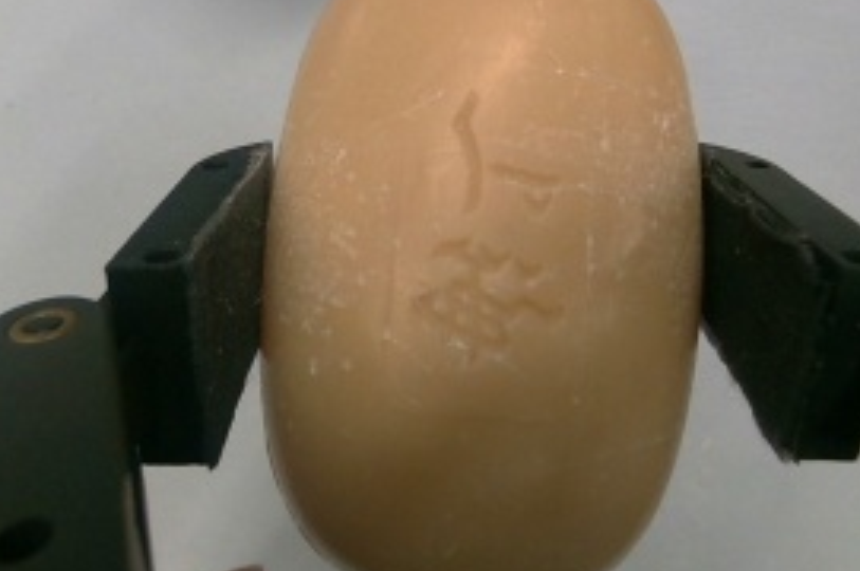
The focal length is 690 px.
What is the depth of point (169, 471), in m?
0.18
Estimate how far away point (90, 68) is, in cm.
19.6
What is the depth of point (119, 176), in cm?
19.0
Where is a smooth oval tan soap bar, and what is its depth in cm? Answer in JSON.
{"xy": [477, 328], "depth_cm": 7.5}
